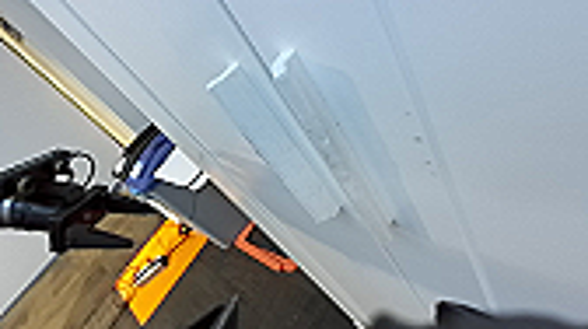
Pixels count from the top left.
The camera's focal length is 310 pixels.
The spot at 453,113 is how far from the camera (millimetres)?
About 174 millimetres from the camera.

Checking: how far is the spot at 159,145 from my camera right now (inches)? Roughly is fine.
Roughly 61 inches.

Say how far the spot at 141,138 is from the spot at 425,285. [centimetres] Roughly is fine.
~170 centimetres

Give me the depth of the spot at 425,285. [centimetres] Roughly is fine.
Roughly 40 centimetres.

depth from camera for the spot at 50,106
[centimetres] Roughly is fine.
It's roughly 185 centimetres from the lens.

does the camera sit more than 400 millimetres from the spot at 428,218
no

